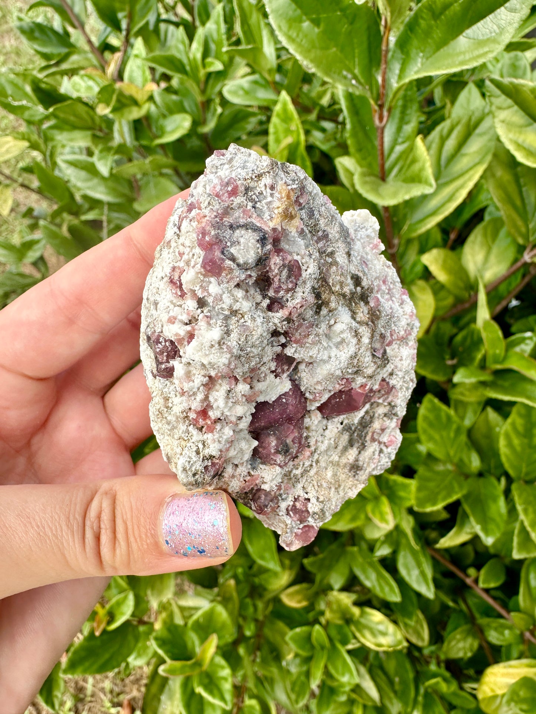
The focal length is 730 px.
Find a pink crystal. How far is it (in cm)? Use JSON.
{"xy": [279, 410], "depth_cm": 15.5}
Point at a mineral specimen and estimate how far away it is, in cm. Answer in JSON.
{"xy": [275, 344], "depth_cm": 14.9}
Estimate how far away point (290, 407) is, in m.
0.156
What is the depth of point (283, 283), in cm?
14.0
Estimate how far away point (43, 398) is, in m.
0.208
